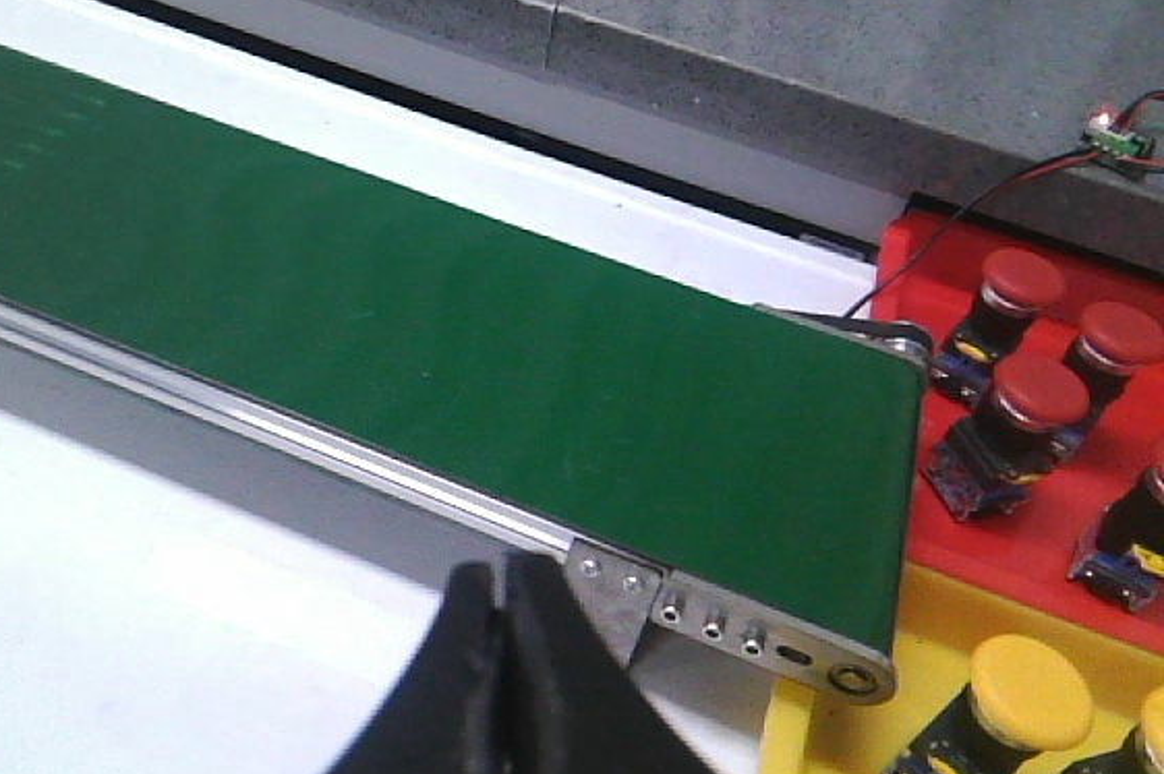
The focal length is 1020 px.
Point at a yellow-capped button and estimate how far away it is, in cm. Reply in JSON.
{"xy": [1032, 696], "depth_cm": 32.0}
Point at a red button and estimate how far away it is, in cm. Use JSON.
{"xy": [1013, 272], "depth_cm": 47.9}
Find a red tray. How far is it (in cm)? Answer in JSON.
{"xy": [1013, 555], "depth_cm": 45.6}
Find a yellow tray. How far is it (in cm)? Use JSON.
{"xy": [825, 752], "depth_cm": 37.8}
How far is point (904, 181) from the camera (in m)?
0.553
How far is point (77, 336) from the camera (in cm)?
38.8
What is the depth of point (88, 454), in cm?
43.3
